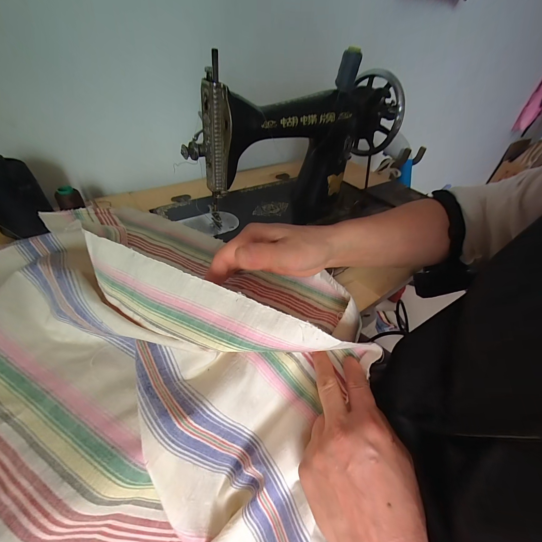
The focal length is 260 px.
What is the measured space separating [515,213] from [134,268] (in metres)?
0.373

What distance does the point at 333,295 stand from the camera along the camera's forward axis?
0.337 metres

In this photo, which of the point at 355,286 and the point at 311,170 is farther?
the point at 311,170

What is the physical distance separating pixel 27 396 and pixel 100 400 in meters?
0.061

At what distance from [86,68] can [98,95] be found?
1.95 inches

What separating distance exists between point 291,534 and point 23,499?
198 mm

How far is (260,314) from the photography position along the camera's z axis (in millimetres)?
226

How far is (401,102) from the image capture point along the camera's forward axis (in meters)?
0.487

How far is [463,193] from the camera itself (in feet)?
1.046

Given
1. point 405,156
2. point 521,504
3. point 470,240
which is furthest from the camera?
point 405,156

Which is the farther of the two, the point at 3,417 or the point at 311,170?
the point at 311,170

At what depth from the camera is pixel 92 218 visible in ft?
1.206

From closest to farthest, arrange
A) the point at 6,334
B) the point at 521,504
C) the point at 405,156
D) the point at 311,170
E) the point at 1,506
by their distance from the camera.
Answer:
the point at 521,504 < the point at 1,506 < the point at 6,334 < the point at 311,170 < the point at 405,156

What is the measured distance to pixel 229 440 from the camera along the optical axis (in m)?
0.245

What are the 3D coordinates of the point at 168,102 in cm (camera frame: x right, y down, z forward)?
(-20.0, -33.0, 51.1)

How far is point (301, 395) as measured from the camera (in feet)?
0.942

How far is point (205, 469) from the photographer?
228 millimetres

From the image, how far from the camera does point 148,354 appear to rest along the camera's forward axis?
0.241m

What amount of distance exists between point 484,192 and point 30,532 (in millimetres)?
499

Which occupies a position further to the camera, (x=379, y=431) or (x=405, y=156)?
(x=405, y=156)

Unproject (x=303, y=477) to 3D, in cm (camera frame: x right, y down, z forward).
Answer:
(2.6, 16.4, 20.8)

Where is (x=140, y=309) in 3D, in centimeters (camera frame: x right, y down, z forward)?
(-11.4, 3.3, 22.8)

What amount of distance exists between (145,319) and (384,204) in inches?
20.94
